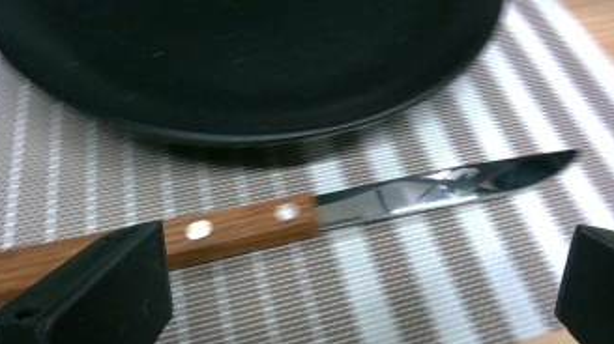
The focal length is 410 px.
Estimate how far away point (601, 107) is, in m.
0.171
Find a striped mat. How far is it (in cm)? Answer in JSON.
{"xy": [322, 309], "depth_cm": 12.5}
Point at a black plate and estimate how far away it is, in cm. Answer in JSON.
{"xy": [238, 57], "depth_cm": 16.8}
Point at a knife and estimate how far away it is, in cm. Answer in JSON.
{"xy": [276, 219], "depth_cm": 12.7}
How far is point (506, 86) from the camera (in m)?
0.174
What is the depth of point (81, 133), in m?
0.153
